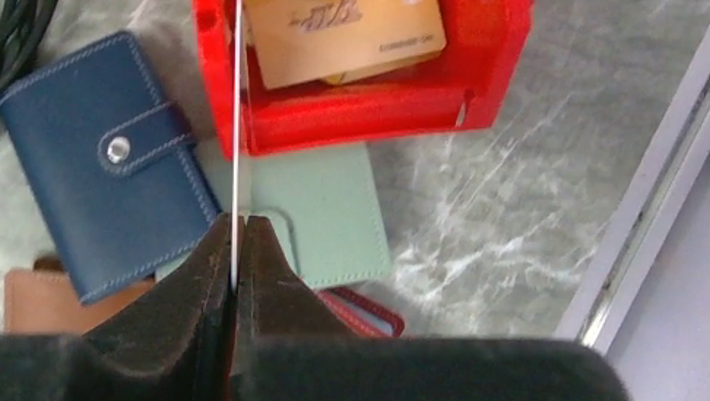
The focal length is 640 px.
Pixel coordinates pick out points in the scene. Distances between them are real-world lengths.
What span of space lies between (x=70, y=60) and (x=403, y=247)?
0.182 m

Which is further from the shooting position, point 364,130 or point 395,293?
point 395,293

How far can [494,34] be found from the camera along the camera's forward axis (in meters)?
0.249

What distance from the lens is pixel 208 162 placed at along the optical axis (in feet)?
0.920

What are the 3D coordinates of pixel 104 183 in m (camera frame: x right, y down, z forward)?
(-0.108, -0.007, 0.263)

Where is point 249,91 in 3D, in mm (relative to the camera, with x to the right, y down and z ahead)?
(-49, -50, 285)

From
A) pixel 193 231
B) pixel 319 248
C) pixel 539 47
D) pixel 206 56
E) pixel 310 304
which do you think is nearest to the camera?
pixel 310 304

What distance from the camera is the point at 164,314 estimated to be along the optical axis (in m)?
0.084

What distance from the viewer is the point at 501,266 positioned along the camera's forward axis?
334mm

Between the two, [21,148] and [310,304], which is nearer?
[310,304]

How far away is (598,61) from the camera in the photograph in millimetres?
324

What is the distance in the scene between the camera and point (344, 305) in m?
0.306

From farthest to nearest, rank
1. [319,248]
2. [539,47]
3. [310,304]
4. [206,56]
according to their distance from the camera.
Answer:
[539,47]
[319,248]
[206,56]
[310,304]

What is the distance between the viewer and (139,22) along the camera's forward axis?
0.287m

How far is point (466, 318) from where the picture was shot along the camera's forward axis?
1.101 feet

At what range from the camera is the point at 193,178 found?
0.262 metres

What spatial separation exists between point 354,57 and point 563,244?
0.143 meters

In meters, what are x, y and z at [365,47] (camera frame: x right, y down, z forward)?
(0.004, -0.070, 0.290)

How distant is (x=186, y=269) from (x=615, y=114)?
0.280 metres

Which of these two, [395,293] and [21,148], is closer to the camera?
[21,148]

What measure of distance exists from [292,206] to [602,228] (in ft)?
0.527

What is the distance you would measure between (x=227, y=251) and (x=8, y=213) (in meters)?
0.231

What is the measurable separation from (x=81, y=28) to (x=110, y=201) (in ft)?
0.293
